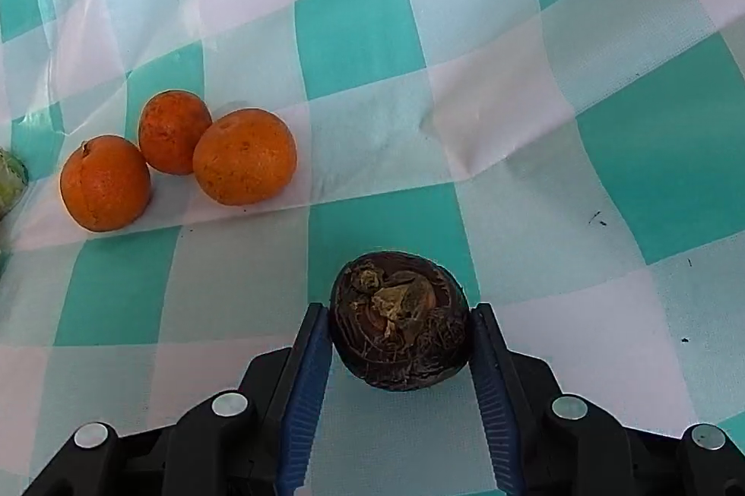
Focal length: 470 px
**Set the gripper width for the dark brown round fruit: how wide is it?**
3 centimeters

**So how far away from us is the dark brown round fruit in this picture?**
11 centimeters

